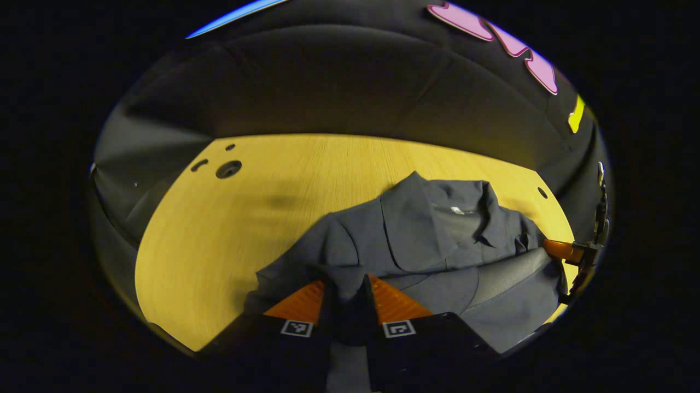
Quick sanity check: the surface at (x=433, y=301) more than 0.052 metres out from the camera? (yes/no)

Yes

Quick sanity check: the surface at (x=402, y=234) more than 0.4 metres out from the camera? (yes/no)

No

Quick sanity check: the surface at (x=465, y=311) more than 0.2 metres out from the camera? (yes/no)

No

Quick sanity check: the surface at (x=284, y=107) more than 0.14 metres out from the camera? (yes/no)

Yes

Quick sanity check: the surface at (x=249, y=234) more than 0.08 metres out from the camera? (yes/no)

Yes

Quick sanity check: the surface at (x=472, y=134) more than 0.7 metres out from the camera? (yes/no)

No

